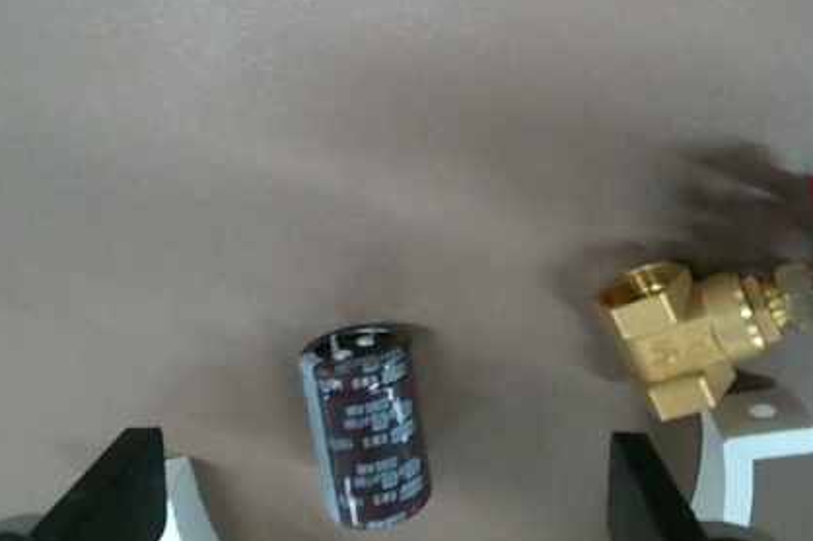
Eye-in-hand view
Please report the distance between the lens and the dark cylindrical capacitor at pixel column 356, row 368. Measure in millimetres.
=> 189 mm.
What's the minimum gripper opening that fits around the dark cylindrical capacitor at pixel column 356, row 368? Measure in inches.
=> 1.1 in.
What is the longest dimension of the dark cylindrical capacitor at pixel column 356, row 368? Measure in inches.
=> 2.0 in.
